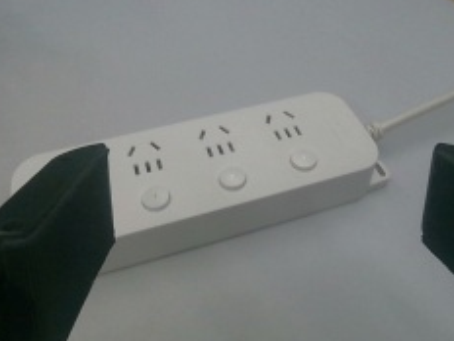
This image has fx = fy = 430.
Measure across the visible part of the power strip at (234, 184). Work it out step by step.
Actual size ≈ 7.2 cm
Endpoints: (215, 115), (247, 230)
Size in the image = √((247 − 215)² + (230 − 115)²) = 119 px
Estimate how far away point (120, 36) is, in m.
0.38
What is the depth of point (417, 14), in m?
0.40
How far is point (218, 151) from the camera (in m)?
0.25
